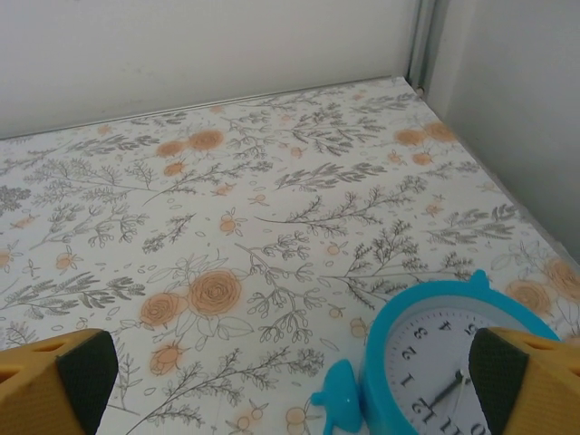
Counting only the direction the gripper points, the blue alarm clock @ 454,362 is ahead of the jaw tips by 6.9 cm.
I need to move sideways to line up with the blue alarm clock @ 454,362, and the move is 8.8 cm to the right.
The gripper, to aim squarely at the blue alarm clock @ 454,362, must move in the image down.
